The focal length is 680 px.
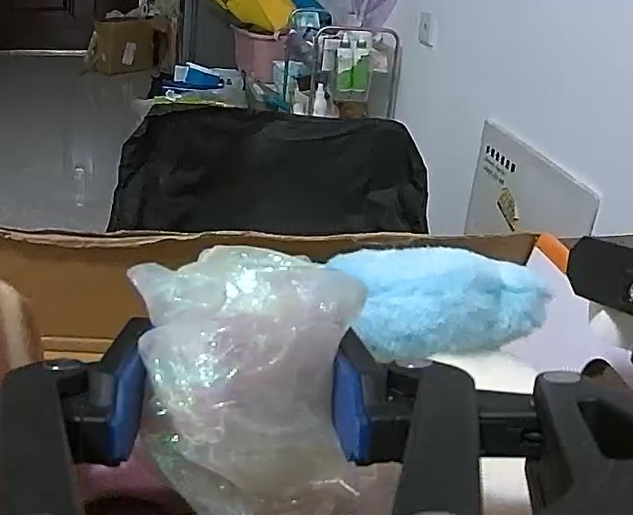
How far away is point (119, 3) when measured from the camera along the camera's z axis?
165.86 inches

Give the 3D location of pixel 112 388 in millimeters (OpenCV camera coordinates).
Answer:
(-33, 22, 106)

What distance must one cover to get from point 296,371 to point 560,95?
119.1cm

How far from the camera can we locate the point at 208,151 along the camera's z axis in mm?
1102

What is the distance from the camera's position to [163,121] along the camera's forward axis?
1080 mm

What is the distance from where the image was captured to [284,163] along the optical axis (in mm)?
1107

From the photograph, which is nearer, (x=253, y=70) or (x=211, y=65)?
(x=253, y=70)

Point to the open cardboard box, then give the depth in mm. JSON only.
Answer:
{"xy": [62, 277], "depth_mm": 307}

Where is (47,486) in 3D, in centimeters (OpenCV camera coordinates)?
(-2.9, 2.6, 6.9)

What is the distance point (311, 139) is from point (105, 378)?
3.321 feet

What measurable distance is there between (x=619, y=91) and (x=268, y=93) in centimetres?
156.2

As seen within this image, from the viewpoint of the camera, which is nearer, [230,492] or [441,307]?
[230,492]

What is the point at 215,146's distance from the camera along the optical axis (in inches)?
43.35

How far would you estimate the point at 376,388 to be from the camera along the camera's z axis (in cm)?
10.8

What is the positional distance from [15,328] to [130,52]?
13.180ft

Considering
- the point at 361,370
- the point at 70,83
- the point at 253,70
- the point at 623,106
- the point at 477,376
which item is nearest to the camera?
the point at 361,370

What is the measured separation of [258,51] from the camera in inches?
96.04

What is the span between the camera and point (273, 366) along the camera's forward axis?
0.400ft
